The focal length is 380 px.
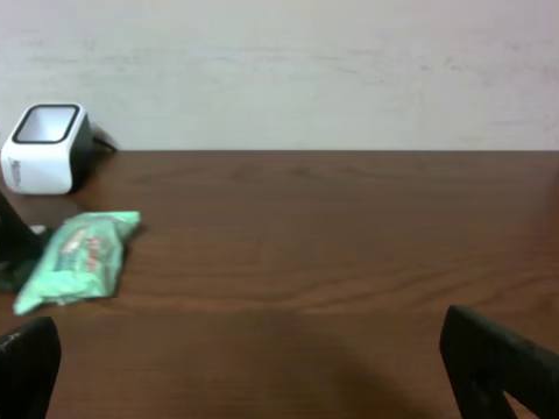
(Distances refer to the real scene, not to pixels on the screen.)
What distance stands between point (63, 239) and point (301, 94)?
1.275ft

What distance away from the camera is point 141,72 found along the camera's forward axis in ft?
1.74

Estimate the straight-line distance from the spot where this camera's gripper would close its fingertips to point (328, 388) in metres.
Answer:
0.19

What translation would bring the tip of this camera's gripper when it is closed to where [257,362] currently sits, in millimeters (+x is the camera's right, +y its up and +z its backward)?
(-6, -77, -180)

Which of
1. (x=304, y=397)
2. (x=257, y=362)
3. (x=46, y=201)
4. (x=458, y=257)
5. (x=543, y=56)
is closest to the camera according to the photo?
(x=304, y=397)

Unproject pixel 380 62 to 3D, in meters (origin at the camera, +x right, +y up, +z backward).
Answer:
(0.145, 0.214, -0.563)

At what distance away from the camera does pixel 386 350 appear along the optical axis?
293 millimetres

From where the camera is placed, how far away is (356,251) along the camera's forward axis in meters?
0.40

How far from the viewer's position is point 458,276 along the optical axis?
37.5 centimetres

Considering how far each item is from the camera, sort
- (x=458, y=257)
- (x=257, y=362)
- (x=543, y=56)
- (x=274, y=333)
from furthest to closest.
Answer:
(x=543, y=56) > (x=458, y=257) > (x=274, y=333) > (x=257, y=362)

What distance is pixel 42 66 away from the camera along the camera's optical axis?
50.9 centimetres

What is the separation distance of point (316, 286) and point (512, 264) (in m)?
0.20

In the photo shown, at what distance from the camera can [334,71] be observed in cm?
56.2

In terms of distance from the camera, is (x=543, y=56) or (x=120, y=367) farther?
(x=543, y=56)

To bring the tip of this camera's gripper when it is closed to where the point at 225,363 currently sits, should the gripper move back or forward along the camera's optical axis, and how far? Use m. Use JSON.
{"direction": "forward", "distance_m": 0.177}

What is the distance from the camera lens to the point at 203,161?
1.856ft

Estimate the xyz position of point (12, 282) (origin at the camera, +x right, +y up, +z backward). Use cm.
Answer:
(-23.1, -6.3, -30.3)

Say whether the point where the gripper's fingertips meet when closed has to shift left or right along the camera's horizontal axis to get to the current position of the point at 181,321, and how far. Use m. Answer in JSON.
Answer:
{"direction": "left", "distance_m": 0.070}

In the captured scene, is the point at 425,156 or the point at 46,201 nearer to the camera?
the point at 46,201

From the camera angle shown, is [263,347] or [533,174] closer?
[263,347]

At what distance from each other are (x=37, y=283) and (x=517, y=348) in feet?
1.11

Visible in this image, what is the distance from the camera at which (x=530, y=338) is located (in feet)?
1.04

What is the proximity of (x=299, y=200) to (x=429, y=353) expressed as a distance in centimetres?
23.7

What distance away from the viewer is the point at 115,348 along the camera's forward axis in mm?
273

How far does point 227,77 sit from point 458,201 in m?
0.36

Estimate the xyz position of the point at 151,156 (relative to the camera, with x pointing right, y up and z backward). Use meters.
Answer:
(-0.200, 0.083, -0.574)

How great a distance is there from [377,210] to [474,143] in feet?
0.94
